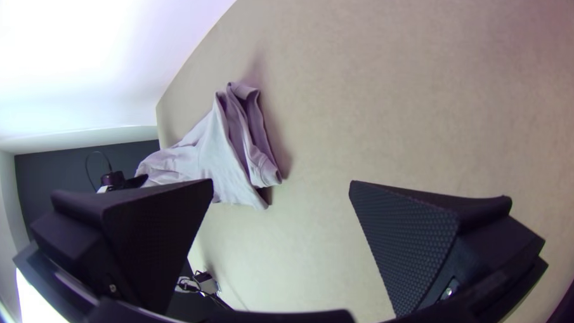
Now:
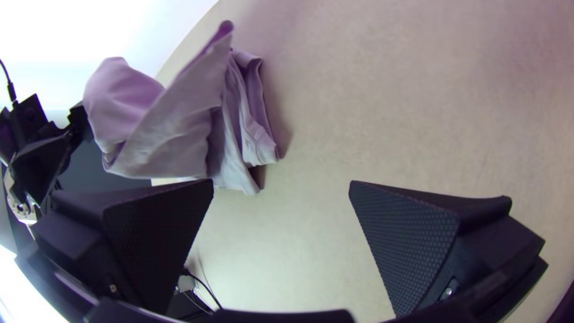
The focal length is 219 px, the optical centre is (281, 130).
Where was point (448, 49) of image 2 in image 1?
[428, 83]
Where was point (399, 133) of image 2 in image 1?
[383, 162]
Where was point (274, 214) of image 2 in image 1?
[282, 226]
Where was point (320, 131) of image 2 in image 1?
[316, 158]
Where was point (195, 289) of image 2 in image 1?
[217, 292]
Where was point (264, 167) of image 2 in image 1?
[270, 190]
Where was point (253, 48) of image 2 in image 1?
[250, 78]
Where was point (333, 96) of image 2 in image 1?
[325, 127]
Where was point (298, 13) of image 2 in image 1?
[288, 44]
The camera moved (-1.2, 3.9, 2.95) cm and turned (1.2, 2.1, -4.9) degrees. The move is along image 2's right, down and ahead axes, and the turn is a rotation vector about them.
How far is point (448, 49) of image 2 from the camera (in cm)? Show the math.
Match in image 1: (428, 83)
Lens distortion: too large to triangulate
Depth ≈ 12.8 cm
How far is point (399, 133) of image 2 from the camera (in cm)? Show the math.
Match in image 1: (383, 162)
Lens distortion: too large to triangulate
Depth ≈ 16.3 cm
